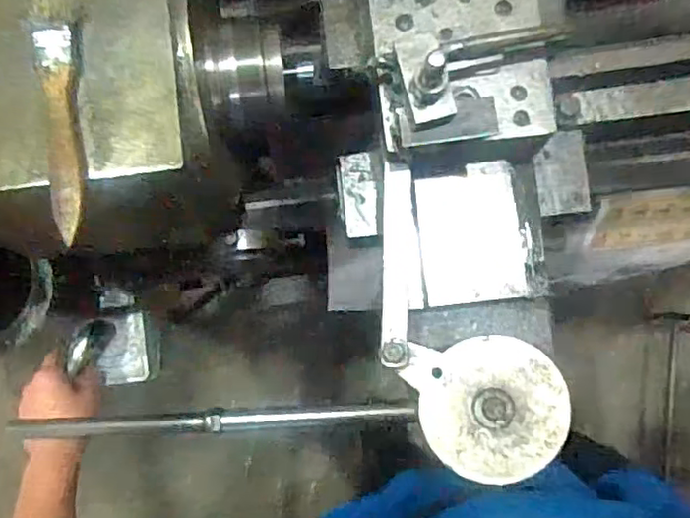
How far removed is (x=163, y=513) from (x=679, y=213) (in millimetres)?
1167

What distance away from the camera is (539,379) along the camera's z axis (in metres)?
0.437

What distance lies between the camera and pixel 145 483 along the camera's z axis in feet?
4.301

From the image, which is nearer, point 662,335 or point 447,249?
point 447,249

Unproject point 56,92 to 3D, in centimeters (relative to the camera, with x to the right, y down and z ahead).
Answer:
(-15.0, -8.6, 32.5)

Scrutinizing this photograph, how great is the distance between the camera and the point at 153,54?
0.335 metres

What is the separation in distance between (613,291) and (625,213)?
0.793 meters

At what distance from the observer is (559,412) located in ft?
1.418

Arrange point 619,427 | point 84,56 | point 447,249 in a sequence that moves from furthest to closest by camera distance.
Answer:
1. point 619,427
2. point 447,249
3. point 84,56

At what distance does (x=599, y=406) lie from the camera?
1310 millimetres

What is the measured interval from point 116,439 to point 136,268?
74.3cm

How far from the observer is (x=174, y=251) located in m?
0.682

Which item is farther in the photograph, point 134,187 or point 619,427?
point 619,427

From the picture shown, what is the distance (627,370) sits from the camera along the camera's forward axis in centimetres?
134.6

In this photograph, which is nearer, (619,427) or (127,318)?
(127,318)

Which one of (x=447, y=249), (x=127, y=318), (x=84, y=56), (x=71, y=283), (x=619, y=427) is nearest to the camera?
(x=84, y=56)

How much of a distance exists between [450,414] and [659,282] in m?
1.110

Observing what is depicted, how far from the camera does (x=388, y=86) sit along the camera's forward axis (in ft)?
1.421

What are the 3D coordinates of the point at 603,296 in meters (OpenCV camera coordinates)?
(0.539, 0.081, 1.337)

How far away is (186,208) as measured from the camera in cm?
67.6

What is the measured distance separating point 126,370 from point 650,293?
113.6cm

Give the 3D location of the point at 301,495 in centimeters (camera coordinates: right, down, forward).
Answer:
(-9.7, 52.6, 136.4)

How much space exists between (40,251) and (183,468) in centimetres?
89.1
